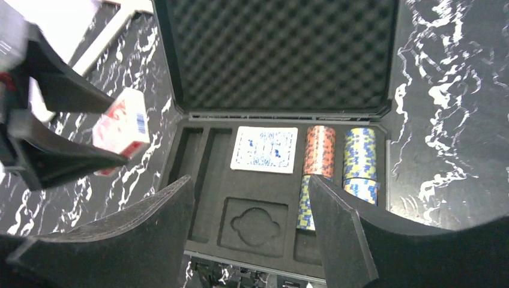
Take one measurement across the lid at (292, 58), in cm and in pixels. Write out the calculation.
Real size ≈ 32.6 cm
Opposite edges: (167, 58), (391, 58)
Apparent size = 391 − 167 = 224 px
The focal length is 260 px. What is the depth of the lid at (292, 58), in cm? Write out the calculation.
Distance = focal length × real size ÷ apparent size = 260 × 32.6 ÷ 224 = 37.8 cm
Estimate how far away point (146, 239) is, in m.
0.082
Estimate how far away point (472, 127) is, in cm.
35.7
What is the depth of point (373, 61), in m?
0.338
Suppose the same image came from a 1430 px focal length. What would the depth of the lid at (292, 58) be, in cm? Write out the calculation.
Distance = focal length × real size ÷ apparent size = 1430 × 32.6 ÷ 224 = 208.1 cm
